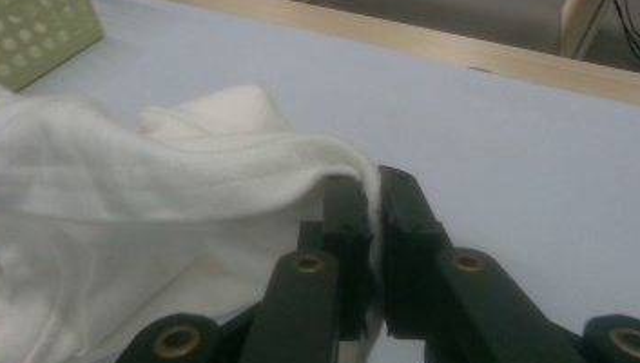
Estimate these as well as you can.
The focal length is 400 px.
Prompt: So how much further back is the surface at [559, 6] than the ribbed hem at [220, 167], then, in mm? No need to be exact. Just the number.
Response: 1783

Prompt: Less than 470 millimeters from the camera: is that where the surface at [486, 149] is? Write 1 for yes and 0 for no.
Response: 1

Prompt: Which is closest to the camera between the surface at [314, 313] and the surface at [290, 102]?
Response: surface at [314, 313]

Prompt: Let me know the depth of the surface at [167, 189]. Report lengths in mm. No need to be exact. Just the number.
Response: 133

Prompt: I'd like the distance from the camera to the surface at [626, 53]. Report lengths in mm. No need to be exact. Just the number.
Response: 1540

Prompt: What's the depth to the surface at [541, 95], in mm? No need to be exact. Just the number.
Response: 329

